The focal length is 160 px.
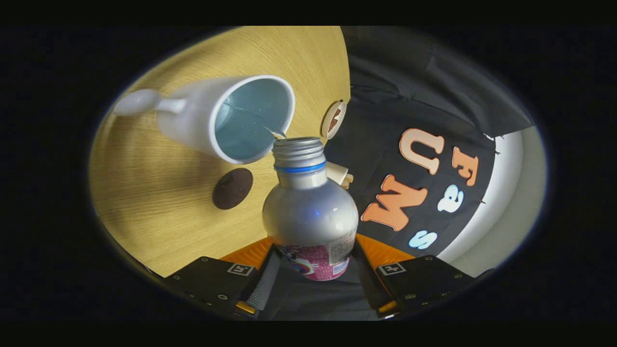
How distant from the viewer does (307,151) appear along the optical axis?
0.081 m

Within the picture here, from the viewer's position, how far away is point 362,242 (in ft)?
0.377

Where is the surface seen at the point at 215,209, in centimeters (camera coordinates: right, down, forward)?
(-18.8, 7.3, 24.8)

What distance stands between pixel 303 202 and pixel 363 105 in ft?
3.136

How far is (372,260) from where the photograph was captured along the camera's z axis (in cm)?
8.7

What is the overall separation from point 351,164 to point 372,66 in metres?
0.695

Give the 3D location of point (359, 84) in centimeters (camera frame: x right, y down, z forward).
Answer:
(28.5, -64.6, 75.3)

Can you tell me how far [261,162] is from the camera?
33.8 cm

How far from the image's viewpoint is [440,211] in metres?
0.679

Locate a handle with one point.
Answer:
(138, 102)

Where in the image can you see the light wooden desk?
(159,217)

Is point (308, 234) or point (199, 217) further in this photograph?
point (199, 217)

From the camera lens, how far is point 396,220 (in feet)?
2.504

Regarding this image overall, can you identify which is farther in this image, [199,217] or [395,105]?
[395,105]

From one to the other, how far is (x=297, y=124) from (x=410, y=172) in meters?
0.706

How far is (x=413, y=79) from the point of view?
55.5 cm

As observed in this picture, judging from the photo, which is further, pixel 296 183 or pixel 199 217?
pixel 199 217

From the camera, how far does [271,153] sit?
36.3cm

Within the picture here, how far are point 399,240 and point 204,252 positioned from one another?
3.126 ft

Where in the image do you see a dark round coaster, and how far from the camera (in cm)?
[233, 188], 27.3 cm
